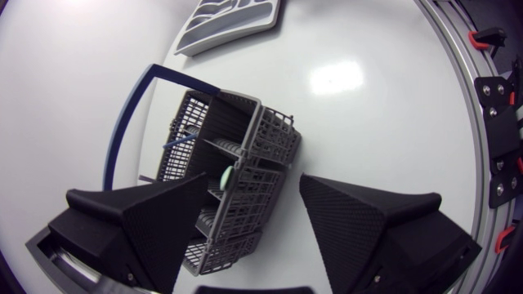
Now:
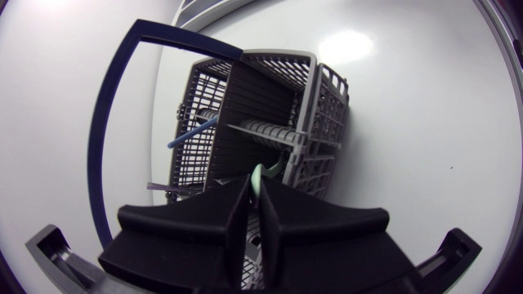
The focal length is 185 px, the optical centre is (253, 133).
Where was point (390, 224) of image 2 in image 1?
hidden
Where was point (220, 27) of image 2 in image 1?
[219, 53]
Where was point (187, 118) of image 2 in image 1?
[177, 130]
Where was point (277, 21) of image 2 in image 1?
[260, 59]
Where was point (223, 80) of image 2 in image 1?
[207, 105]
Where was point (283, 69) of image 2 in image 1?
[247, 105]
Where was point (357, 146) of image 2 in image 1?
[304, 167]
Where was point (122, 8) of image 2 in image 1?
[133, 16]
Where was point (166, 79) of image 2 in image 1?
[163, 92]
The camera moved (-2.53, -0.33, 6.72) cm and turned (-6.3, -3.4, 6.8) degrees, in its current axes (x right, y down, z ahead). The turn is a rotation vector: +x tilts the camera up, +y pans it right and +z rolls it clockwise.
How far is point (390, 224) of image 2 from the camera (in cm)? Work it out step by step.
Same point in image 1: hidden, so can't triangulate
Estimated depth: about 14.3 cm
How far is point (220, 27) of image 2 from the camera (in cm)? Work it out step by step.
Same point in image 1: (219, 53)
Lens distortion: too large to triangulate
Estimated depth: about 37.7 cm
